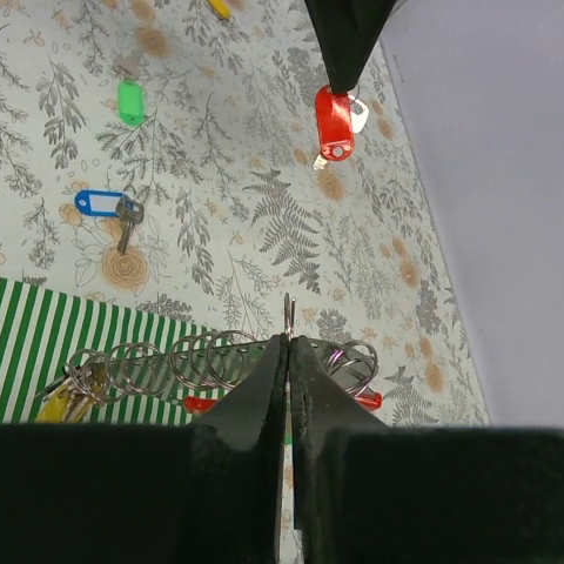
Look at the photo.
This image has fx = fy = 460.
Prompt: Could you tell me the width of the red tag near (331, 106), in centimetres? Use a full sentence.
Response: Measured across, the red tag near (331, 106) comes to 2.2 centimetres.

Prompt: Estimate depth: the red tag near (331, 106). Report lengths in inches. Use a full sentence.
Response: The red tag near (331, 106) sits 11.4 inches from the camera.

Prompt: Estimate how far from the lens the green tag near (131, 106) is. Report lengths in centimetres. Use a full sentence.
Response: The distance from the camera to the green tag near (131, 106) is 43.1 centimetres.

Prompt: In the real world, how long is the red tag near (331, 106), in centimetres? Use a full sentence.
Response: Taking its longest dimension, the red tag near (331, 106) measures about 4.3 centimetres.

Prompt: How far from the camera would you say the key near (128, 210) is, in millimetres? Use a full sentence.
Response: The distance from the camera to the key near (128, 210) is 395 millimetres.

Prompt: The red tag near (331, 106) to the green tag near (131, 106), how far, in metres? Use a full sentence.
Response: The green tag near (131, 106) lies at a distance from the red tag near (331, 106) of about 0.234 metres.

